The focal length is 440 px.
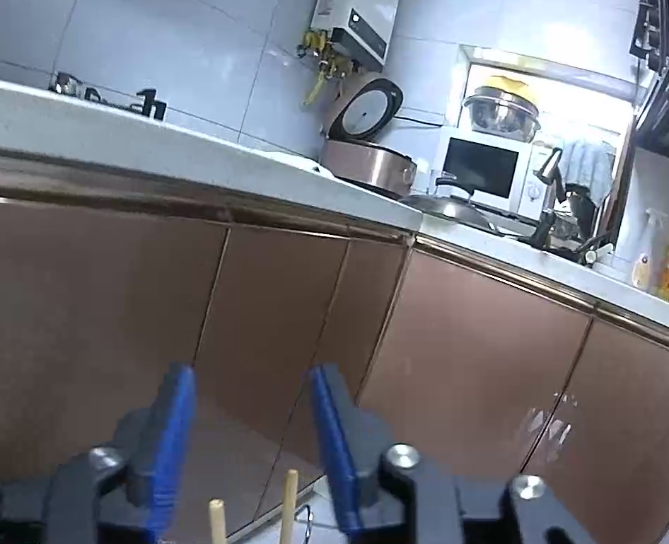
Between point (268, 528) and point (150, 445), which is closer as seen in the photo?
point (150, 445)

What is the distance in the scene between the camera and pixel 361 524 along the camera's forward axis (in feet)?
0.23

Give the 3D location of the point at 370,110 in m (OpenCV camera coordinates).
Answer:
(0.138, -0.557, 1.438)

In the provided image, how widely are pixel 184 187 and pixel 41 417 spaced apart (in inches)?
10.21

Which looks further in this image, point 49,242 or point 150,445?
point 49,242

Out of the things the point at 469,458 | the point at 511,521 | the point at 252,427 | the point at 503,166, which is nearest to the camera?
the point at 511,521

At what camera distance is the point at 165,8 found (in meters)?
0.82

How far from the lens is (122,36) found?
0.76 m

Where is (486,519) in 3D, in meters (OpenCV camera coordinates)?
(0.032, 0.048, 0.073)

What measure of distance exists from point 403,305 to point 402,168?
0.53m

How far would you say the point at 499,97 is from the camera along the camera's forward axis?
52.98 inches

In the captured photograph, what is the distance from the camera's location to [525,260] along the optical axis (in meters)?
0.85

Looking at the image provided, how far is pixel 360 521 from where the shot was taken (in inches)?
2.83

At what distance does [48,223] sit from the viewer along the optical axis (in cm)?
27.4

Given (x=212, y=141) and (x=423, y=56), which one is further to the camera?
(x=423, y=56)

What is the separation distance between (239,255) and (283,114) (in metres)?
0.95

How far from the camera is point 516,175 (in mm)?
1318

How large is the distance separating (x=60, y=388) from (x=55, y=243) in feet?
0.46

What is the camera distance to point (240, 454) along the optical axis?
0.66m

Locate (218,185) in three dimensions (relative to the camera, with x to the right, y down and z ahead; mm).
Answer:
(-115, -86, 416)

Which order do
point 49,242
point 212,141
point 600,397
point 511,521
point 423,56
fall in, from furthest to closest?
point 423,56 → point 600,397 → point 212,141 → point 49,242 → point 511,521

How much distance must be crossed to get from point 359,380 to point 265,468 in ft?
1.09

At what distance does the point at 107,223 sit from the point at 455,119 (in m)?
1.41
